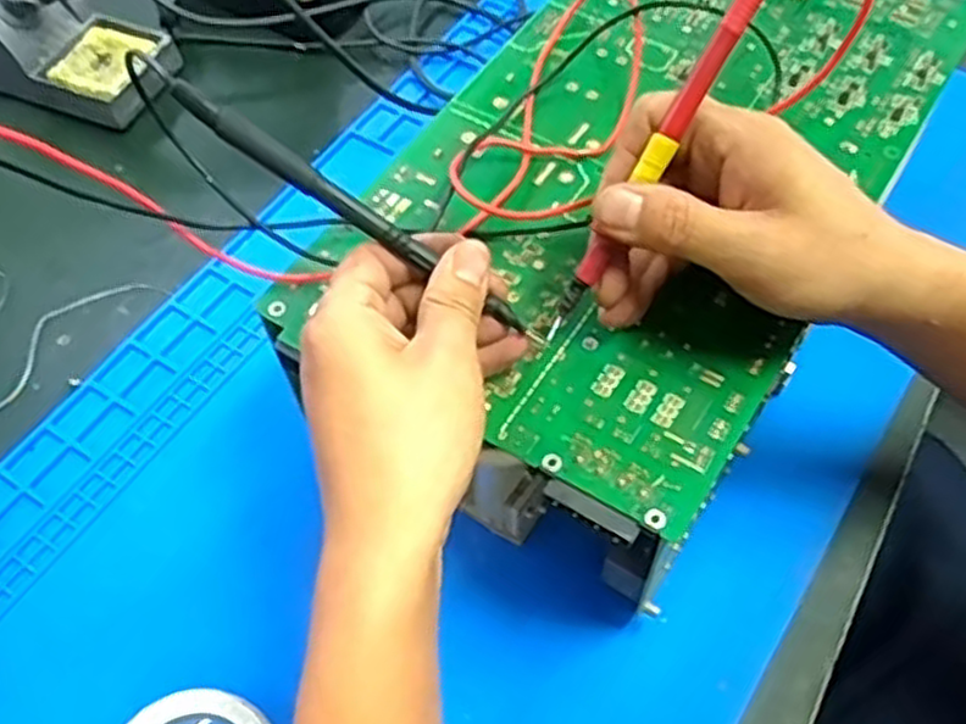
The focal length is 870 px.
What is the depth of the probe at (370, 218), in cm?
33.3
